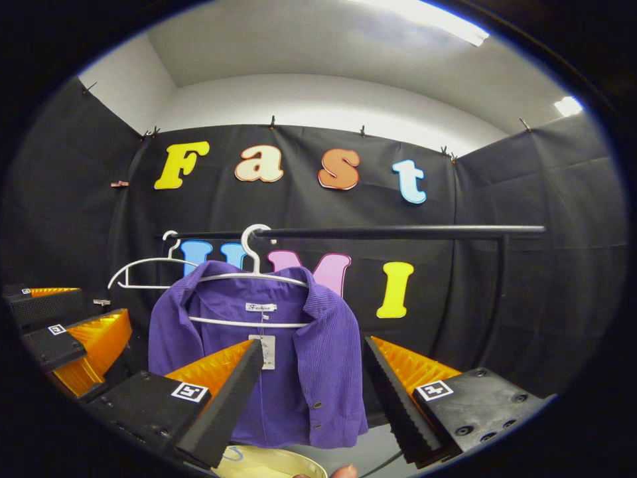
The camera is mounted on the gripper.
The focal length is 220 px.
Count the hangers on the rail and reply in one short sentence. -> There are two hangers on the rail.
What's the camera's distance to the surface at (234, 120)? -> Looks like 107.0 cm.
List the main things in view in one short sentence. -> In view are a jacket, hangers, a black rail, colourful letters on a black curtain, ceiling lights and black and orange gripper fingers.
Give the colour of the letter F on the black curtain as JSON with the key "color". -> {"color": "yellow"}
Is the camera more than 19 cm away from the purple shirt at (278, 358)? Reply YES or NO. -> YES
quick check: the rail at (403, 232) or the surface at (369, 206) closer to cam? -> Looks like the rail at (403, 232).
